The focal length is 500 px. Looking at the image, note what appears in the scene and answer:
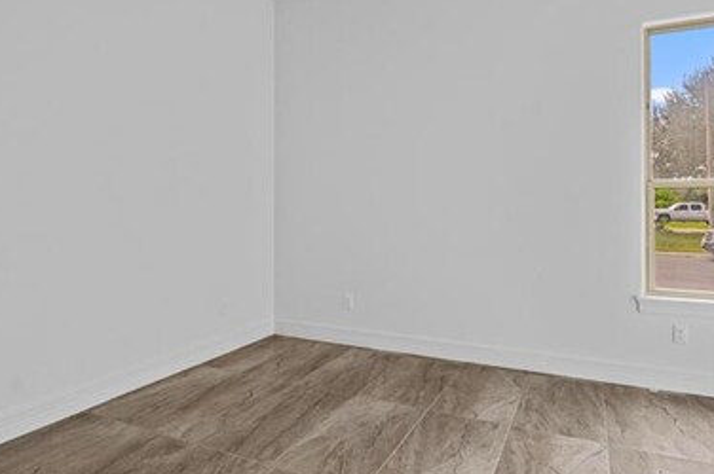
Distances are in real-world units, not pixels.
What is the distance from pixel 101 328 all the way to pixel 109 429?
1.93ft

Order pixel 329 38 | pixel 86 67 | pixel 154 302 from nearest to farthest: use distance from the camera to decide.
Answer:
pixel 86 67
pixel 154 302
pixel 329 38

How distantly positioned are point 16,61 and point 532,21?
3.13m

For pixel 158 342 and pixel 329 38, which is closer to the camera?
pixel 158 342

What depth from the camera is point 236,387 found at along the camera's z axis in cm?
321

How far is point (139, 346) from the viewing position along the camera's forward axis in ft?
10.5

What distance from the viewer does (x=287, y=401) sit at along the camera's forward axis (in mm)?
3024

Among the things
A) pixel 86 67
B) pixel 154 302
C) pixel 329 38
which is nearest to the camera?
pixel 86 67

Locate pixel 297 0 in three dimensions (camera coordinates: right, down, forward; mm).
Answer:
(-525, -2077, 4188)

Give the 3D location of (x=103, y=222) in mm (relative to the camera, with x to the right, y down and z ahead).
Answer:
(-1505, -93, 2925)

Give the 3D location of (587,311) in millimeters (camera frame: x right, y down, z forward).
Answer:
(1512, 479, 3320)

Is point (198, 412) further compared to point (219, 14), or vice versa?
point (219, 14)

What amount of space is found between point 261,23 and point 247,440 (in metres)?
3.28

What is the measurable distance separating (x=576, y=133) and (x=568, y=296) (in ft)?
3.57

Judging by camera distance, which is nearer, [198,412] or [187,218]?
[198,412]

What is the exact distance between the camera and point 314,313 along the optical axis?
14.0 ft

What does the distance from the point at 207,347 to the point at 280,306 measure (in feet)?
2.78

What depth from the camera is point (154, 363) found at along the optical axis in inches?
130

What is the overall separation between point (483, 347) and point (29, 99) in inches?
127

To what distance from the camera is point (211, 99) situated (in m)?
3.65

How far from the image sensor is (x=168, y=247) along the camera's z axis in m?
3.36

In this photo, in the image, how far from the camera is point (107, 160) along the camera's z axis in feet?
9.54

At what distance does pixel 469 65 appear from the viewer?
3559 mm
